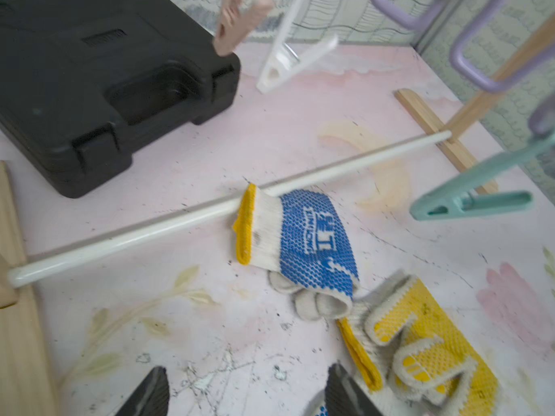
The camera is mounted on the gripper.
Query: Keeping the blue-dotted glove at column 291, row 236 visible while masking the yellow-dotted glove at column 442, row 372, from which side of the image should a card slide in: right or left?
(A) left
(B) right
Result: (B) right
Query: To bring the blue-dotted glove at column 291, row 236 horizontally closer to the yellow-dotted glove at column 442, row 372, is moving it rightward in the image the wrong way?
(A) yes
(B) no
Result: (B) no
